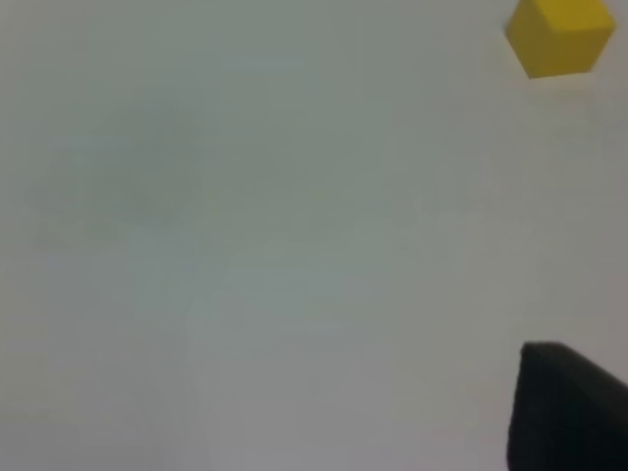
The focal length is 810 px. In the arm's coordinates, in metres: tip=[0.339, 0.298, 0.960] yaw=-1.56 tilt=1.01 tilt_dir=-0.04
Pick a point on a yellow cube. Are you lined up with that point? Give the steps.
Yellow cube: at (562, 24)
Going straight down, the gripper lands: below the image
Offset right in the image ≈ 0.201 m
Offset up in the image ≈ 0.281 m
Image right, in the arm's axes = (cos(yaw), sin(yaw)) = (cos(-1.56), sin(-1.56)) = (0.011, -1.000)
Image up, in the arm's axes = (-sin(yaw), cos(yaw)) = (1.000, 0.011)
Move = offset right · image right + offset up · image up = 0.201 · (0.011, -1.000) + 0.281 · (1.000, 0.011) = (0.283, -0.198) m
New position = tip + move = (0.339, 0.298) + (0.283, -0.198) = (0.622, 0.100) m
Distance to move = √(0.283² + (-0.198)²) = 0.345 m
Lined up (within 0.02 m)? 0.345 ≥ 0.02, so no
